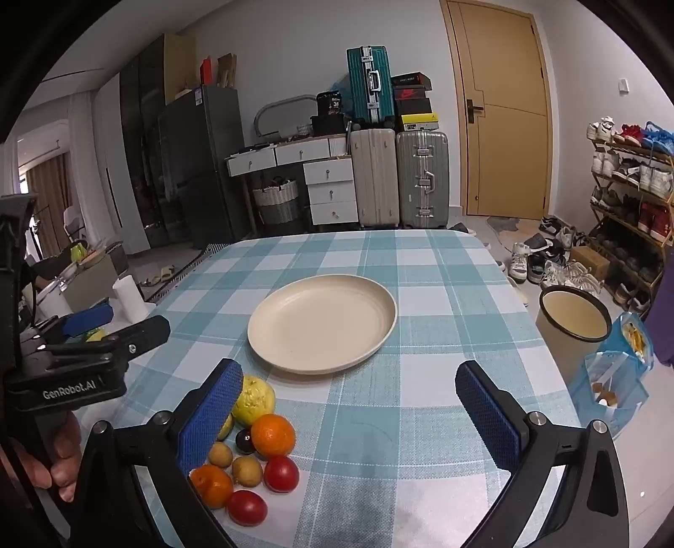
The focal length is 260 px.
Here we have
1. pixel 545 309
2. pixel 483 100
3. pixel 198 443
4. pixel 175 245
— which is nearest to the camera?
pixel 198 443

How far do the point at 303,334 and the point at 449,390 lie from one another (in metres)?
0.196

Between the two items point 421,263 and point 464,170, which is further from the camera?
point 464,170

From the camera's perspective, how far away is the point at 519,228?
70.51 inches

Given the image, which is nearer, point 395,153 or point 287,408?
point 287,408

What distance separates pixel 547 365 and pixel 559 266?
131.4 centimetres

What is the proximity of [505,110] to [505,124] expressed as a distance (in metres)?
0.140

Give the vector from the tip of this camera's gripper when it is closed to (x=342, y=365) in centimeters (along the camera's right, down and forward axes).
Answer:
(-0.8, 3.7, 12.4)

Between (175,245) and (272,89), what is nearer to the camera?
(272,89)

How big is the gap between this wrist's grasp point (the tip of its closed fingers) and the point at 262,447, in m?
0.127

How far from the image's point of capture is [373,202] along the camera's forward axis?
1720 millimetres

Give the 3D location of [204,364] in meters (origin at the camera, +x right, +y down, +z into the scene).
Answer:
(-0.196, 0.099, 0.302)

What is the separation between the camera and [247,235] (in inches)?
82.85

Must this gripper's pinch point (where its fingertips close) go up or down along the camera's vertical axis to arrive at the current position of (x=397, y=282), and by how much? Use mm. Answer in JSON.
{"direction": "up", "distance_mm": 53}

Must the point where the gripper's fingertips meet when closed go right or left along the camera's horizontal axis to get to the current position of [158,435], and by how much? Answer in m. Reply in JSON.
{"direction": "left", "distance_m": 0.059}

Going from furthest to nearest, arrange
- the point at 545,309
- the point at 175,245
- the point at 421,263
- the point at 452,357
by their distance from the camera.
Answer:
1. the point at 175,245
2. the point at 545,309
3. the point at 421,263
4. the point at 452,357

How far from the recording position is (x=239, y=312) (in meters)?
0.401

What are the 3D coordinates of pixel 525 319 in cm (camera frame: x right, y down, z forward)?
(25.2, 4.0, 30.5)

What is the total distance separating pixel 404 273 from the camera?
0.450 meters

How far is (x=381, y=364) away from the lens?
0.928ft

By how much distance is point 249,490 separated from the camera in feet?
0.536

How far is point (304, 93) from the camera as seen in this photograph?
1686 millimetres

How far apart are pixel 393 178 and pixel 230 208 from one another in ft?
4.285

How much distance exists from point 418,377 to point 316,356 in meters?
0.122

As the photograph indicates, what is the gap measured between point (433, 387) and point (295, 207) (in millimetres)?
1872

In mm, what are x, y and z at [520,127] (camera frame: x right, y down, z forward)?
(1501, -1442, 1542)

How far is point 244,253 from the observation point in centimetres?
62.3
